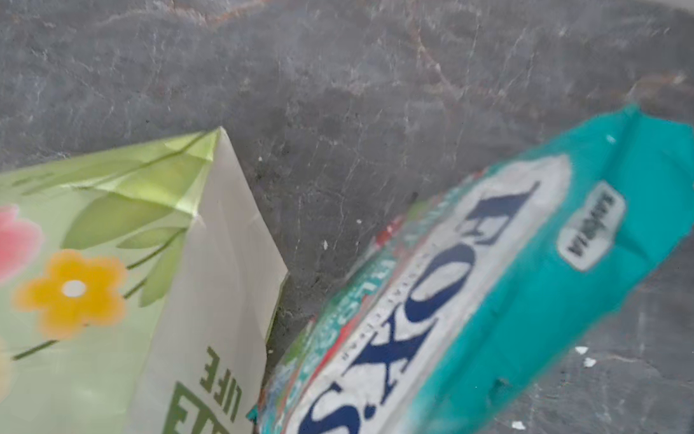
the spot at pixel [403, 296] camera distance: 103 mm
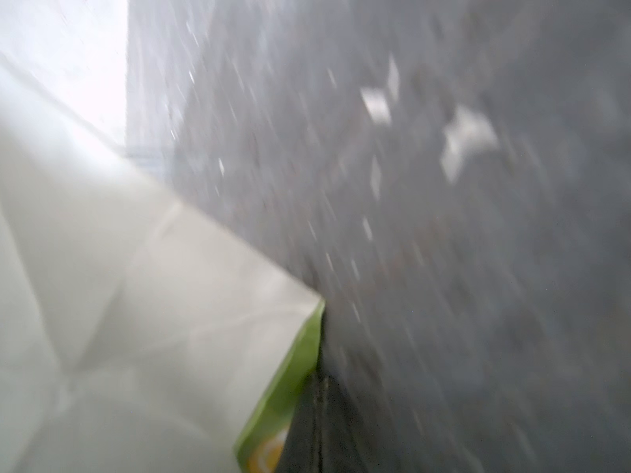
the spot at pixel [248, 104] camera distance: 119 mm
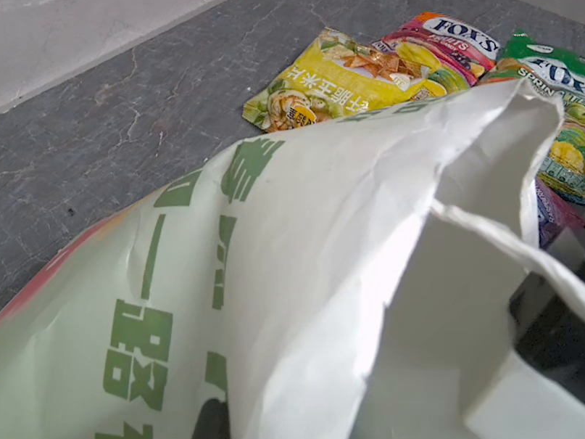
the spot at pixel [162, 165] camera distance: 448 mm
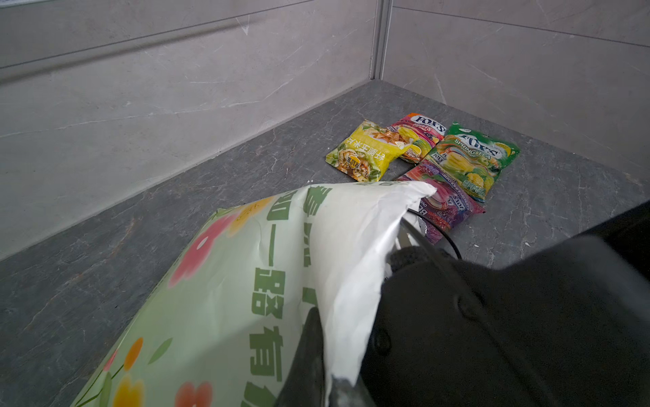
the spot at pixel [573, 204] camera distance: 405 mm
